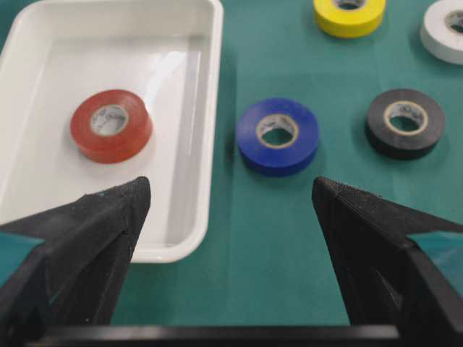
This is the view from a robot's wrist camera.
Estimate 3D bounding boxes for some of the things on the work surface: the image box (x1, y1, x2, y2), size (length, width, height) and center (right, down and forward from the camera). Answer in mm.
blue tape roll: [236, 98, 319, 176], [74, 71, 19], [42, -31, 420] mm
black tape roll: [366, 89, 445, 159], [66, 64, 19], [155, -43, 416] mm

